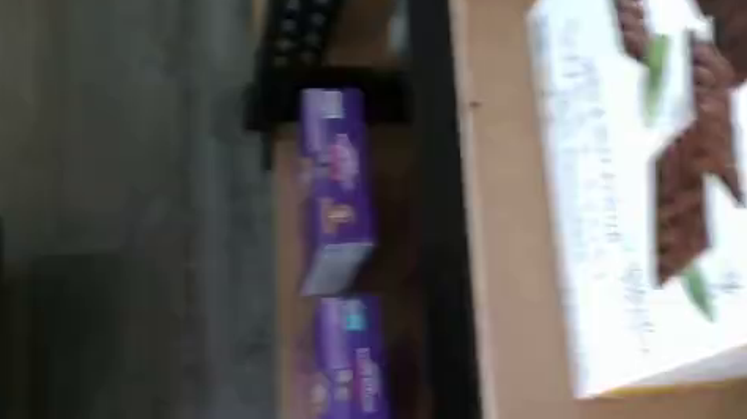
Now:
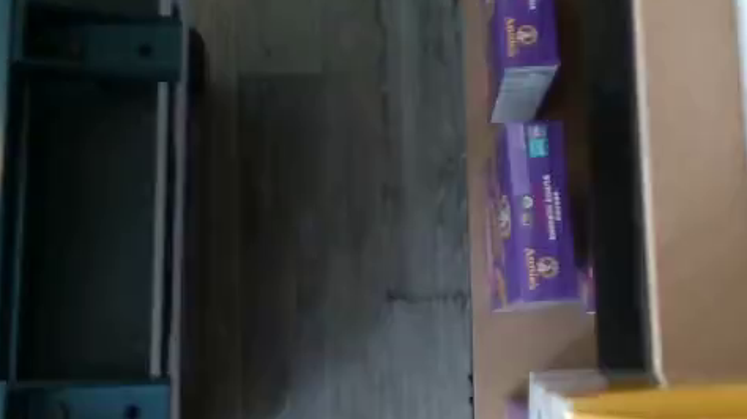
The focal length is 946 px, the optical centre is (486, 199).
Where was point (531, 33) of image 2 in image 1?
[348, 212]
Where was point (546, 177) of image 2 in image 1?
[363, 349]
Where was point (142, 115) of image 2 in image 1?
out of view
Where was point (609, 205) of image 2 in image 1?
[449, 386]
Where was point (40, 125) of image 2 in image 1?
out of view
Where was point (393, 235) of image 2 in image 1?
[196, 415]
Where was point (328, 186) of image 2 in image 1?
[127, 366]
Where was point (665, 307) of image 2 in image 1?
out of view
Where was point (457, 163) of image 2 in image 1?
[265, 337]
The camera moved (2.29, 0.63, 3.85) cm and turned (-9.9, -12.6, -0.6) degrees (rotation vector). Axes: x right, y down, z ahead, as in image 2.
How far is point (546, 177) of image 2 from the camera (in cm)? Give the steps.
Same point in image 1: (363, 349)
Lens distortion: small
Corrected for the turn = (363, 349) rotated by (9.9, 12.6, 0.6) degrees = (572, 183)
Shift in x = 572 - 546 = 26 px
Pixels from centre = 572 - 486 = 86 px
Depth = (focal length * move right - pixels from centre * move ahead) / shift = (946 * 2.29 - 86 * 3.85) / 26 = (2166.34 - 331.1) / 26 = 1835.24 / 26 = 70.6 cm
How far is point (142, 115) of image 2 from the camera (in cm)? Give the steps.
Same point in image 1: out of view, so can't triangulate
Depth ~ 65.1 cm
